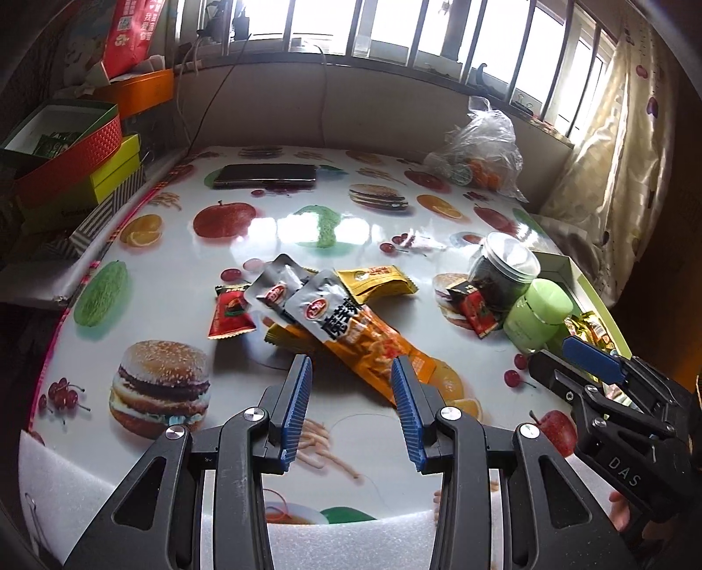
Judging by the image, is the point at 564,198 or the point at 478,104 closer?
the point at 478,104

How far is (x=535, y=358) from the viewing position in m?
0.130

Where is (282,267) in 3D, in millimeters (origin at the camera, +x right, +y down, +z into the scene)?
(-53, -22, 213)

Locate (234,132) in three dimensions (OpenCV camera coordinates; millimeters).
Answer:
(-254, -361, 484)

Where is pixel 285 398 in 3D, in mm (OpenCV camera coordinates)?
(-22, 36, 87)

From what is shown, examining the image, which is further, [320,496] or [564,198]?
[564,198]

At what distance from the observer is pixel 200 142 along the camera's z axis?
1.555 feet

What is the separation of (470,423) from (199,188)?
43.8 centimetres

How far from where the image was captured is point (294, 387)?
0.310ft

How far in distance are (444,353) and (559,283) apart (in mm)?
274

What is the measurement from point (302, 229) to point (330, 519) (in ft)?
0.941

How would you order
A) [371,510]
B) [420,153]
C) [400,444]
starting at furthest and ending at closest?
1. [420,153]
2. [400,444]
3. [371,510]

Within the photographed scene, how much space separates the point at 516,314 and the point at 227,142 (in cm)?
62.9

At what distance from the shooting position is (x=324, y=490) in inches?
5.42

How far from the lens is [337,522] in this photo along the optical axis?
0.123 metres

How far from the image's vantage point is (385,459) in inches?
6.18

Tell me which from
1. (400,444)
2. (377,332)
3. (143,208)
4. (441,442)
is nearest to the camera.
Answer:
(441,442)

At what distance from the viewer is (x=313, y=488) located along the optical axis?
0.451 ft

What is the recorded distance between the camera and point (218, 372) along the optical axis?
0.179 metres

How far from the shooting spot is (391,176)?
46.3 cm

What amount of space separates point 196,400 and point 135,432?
60 mm

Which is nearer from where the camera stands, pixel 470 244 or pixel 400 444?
pixel 400 444

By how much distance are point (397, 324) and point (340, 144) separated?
495 millimetres
